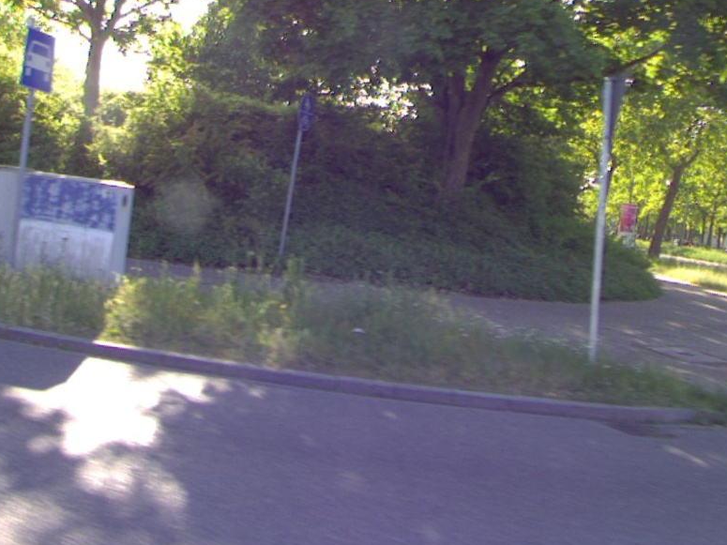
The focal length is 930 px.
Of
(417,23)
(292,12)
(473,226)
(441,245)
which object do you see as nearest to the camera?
(417,23)

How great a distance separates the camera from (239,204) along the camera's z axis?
50.8ft

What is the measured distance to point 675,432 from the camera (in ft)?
27.1

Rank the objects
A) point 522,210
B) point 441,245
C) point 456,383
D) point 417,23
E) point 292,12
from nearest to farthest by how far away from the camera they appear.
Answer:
1. point 456,383
2. point 417,23
3. point 292,12
4. point 441,245
5. point 522,210

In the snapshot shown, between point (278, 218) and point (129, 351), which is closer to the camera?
point (129, 351)

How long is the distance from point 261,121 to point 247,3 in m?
5.07

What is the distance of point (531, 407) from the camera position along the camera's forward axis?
8220mm

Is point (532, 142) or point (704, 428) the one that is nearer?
point (704, 428)

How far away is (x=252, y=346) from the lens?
8650mm

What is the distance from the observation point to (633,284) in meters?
19.5

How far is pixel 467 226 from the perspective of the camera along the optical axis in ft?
61.8

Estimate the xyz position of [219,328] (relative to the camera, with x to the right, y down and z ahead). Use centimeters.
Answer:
(-140, 52, 892)

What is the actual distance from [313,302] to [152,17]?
882 centimetres

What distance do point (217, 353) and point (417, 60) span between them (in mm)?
8979

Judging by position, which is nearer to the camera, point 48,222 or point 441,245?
point 48,222

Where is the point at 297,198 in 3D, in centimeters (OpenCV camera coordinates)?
(-125, -134, 1729)

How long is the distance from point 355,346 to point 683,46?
8.84 meters

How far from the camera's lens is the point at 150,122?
16.0m

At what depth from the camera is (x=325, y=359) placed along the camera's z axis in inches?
337

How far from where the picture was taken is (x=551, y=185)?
2389 centimetres

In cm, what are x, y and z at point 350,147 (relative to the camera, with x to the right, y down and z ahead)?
(-30, -249, 1904)

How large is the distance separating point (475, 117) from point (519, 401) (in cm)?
1114

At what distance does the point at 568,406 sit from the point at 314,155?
12005 millimetres
